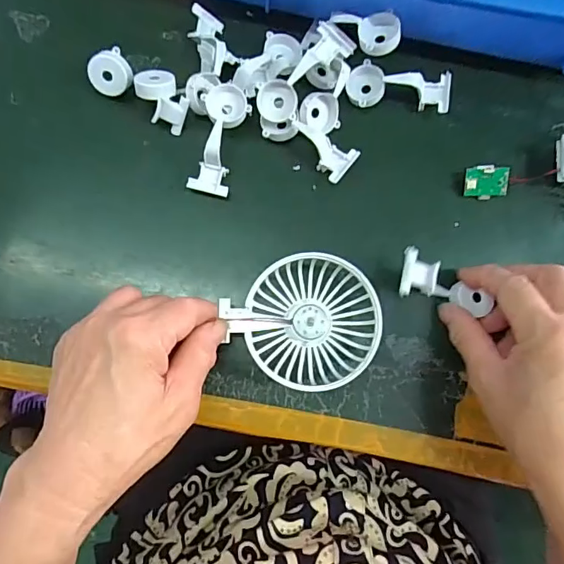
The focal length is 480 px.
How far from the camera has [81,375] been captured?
245 mm

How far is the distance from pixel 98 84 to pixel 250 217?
14.3 cm

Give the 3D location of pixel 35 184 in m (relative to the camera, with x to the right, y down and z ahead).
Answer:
(-0.179, -0.071, 0.346)

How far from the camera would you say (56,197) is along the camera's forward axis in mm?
346

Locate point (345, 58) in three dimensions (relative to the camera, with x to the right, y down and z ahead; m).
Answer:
(0.045, -0.158, 0.336)

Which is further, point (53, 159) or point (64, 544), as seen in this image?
point (53, 159)

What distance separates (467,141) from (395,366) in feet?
0.574

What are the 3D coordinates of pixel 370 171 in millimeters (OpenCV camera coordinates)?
(65, -81, 350)

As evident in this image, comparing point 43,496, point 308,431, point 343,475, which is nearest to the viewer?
point 43,496

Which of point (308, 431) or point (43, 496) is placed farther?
point (308, 431)

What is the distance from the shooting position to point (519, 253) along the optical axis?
0.356 m

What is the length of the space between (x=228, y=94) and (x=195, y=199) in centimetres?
7.7

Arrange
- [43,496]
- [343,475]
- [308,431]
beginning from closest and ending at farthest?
1. [43,496]
2. [308,431]
3. [343,475]

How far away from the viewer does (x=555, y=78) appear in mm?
356

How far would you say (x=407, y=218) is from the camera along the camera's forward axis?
355mm

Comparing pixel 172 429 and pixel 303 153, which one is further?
pixel 303 153

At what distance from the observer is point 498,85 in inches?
13.82

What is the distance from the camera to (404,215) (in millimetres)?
354

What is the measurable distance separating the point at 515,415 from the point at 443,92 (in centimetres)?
22.7

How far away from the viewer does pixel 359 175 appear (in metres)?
0.349

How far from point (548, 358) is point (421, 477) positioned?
0.769ft

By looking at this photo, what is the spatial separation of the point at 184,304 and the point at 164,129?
148mm

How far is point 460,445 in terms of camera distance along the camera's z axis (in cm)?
33.4
